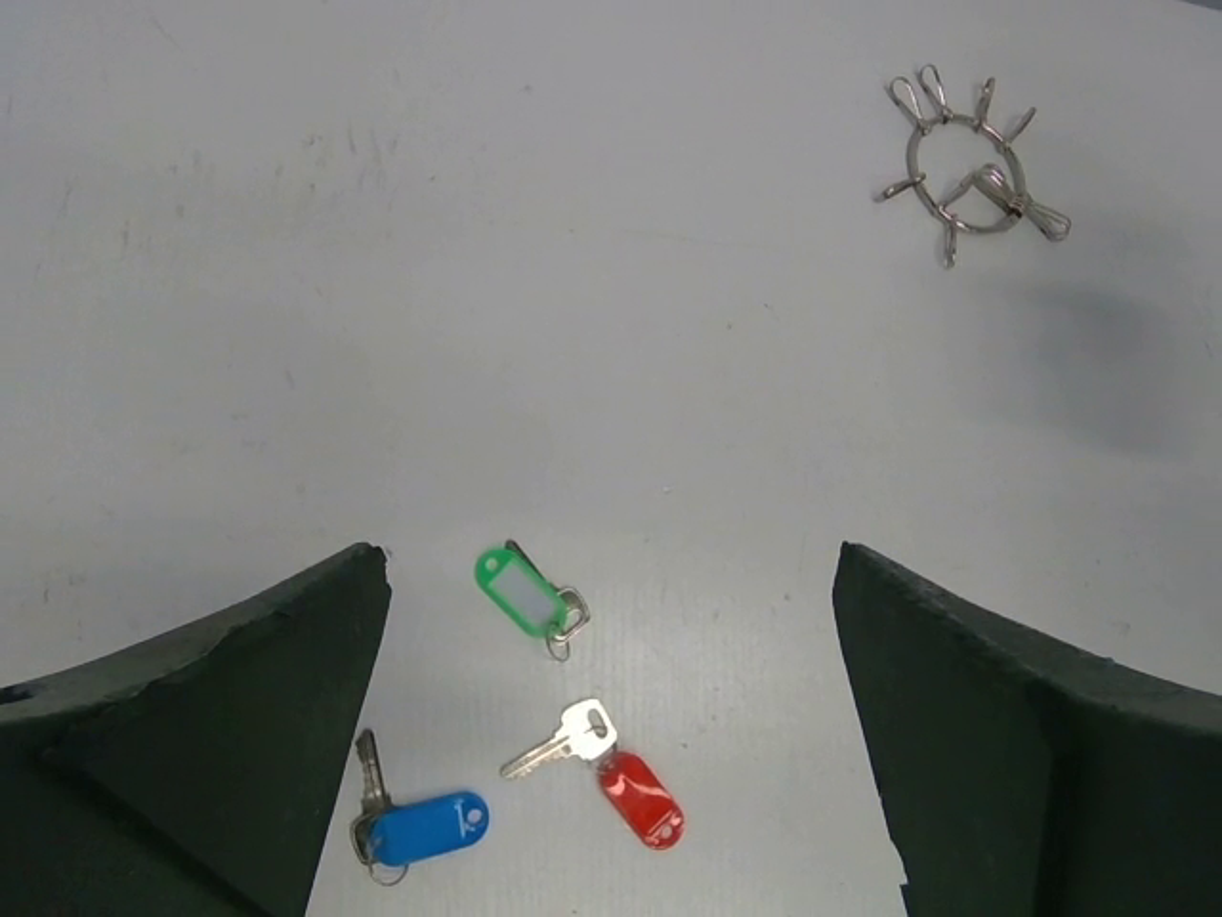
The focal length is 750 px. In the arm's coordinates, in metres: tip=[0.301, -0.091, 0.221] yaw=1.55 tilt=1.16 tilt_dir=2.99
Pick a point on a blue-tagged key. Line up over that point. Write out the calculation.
Blue-tagged key: pixel (392, 835)
Spot straight below the gripper: (491, 616)
Error right in the image ≈ -0.037 m
Error up in the image ≈ -0.090 m
Image right, in the arm's axes = (cos(yaw), sin(yaw)) = (cos(1.55), sin(1.55)) = (0.021, 1.000)
Image up, in the arm's axes = (-sin(yaw), cos(yaw)) = (-1.000, 0.021)
Move = error right * image right + error up * image up = -0.037 * (0.021, 1.000) + (-0.090) * (-1.000, 0.021) = (0.089, -0.039) m
Goal = tip + move = (0.301, -0.091) + (0.089, -0.039) = (0.390, -0.130) m
Length of the move = sqrt(0.089^2 + (-0.039)^2) = 0.097 m
Already lined up (within 0.02 m)? 0.097 >= 0.02, so no
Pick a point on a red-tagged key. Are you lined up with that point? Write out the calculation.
Red-tagged key: pixel (631, 784)
Spot straight below the gripper: (491, 616)
Error right in the image ≈ 0.064 m
Error up in the image ≈ -0.073 m
Image right, in the arm's axes = (cos(yaw), sin(yaw)) = (cos(1.55), sin(1.55)) = (0.021, 1.000)
Image up, in the arm's axes = (-sin(yaw), cos(yaw)) = (-1.000, 0.021)
Move = error right * image right + error up * image up = 0.064 * (0.021, 1.000) + (-0.073) * (-1.000, 0.021) = (0.074, 0.062) m
Goal = tip + move = (0.301, -0.091) + (0.074, 0.062) = (0.375, -0.029) m
Length of the move = sqrt(0.074^2 + 0.062^2) = 0.097 m
Lined up (within 0.02 m)? 0.097 >= 0.02, so no
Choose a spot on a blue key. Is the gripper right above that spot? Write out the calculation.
Blue key: pixel (440, 826)
Spot straight below the gripper: (491, 616)
Error right in the image ≈ -0.018 m
Error up in the image ≈ -0.086 m
Image right, in the arm's axes = (cos(yaw), sin(yaw)) = (cos(1.55), sin(1.55)) = (0.021, 1.000)
Image up, in the arm's axes = (-sin(yaw), cos(yaw)) = (-1.000, 0.021)
Move = error right * image right + error up * image up = -0.018 * (0.021, 1.000) + (-0.086) * (-1.000, 0.021) = (0.086, -0.020) m
Goal = tip + move = (0.301, -0.091) + (0.086, -0.020) = (0.387, -0.111) m
Length of the move = sqrt(0.086^2 + (-0.020)^2) = 0.088 m
Lined up (within 0.02 m)? 0.088 >= 0.02, so no
